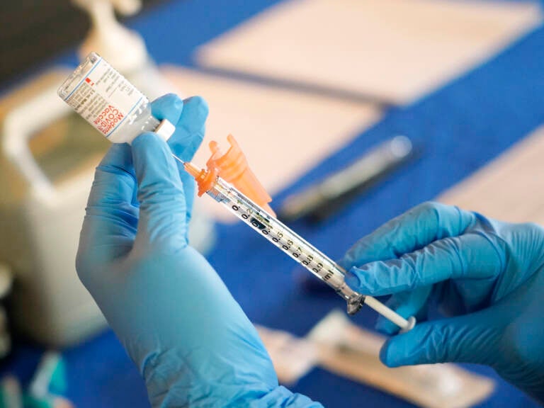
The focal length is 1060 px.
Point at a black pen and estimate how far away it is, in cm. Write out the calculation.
Location: (347, 181)
Edges: (279, 218), (411, 143)
Apparent span = √((411 - 279)² + (218 - 143)²) = 152 px
True span ≈ 10.5 cm
Depth = focal length · true span / apparent span = 1060 · 10.5 / 152 = 73.2 cm
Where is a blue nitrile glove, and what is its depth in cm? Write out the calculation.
Location: (170, 278)
Edges: (123, 146), (214, 405)
Apparent span = √((214 - 123)² + (405 - 146)²) = 275 px
True span ≈ 11.9 cm
Depth = focal length · true span / apparent span = 1060 · 11.9 / 275 = 45.9 cm
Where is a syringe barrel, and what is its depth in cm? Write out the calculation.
Location: (286, 241)
Edges: (215, 184), (363, 300)
Apparent span = √((363 - 215)² + (300 - 184)²) = 188 px
True span ≈ 8.6 cm
Depth = focal length · true span / apparent span = 1060 · 8.6 / 188 = 48.5 cm
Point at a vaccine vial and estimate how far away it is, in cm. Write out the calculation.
Location: (110, 102)
Edges: (71, 74), (166, 139)
Apparent span = √((166 - 71)² + (139 - 74)²) = 115 px
True span ≈ 4.8 cm
Depth = focal length · true span / apparent span = 1060 · 4.8 / 115 = 44.2 cm
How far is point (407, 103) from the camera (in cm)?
83.2
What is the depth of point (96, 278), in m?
0.467
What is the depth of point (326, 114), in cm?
84.7
